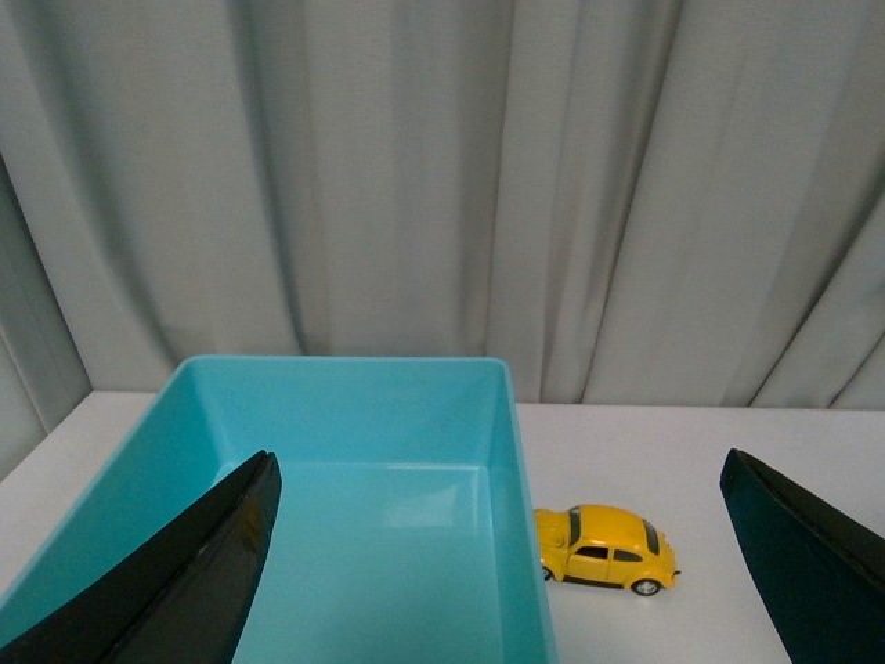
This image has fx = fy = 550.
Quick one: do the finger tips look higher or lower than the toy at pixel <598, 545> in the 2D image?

higher

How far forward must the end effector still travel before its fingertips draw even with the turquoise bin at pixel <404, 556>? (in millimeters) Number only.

178

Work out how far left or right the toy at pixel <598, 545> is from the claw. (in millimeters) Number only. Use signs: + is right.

89

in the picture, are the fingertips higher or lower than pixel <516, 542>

higher

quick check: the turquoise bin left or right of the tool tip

left

